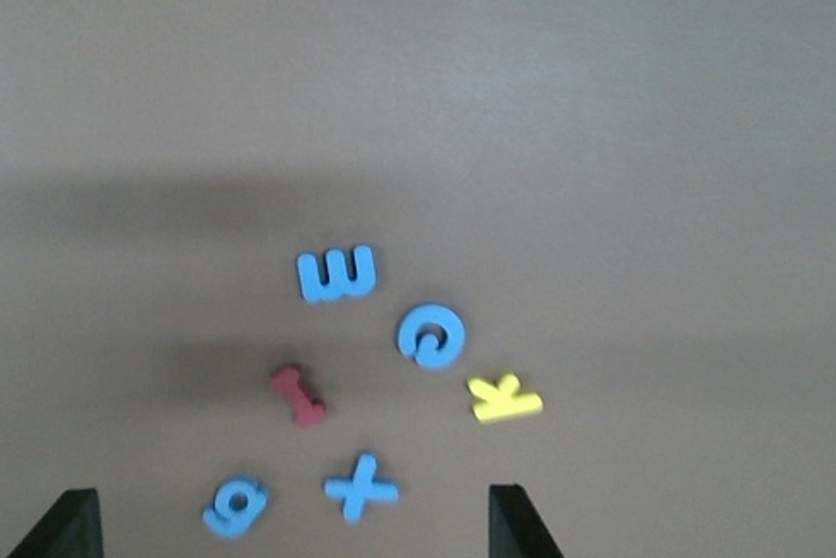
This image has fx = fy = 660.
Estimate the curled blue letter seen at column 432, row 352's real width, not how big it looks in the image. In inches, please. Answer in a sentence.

The estimated width of the curled blue letter seen at column 432, row 352 is 1.3 inches.

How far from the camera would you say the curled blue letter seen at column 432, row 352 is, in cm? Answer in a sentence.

From the lens, the curled blue letter seen at column 432, row 352 is about 32.3 centimeters away.

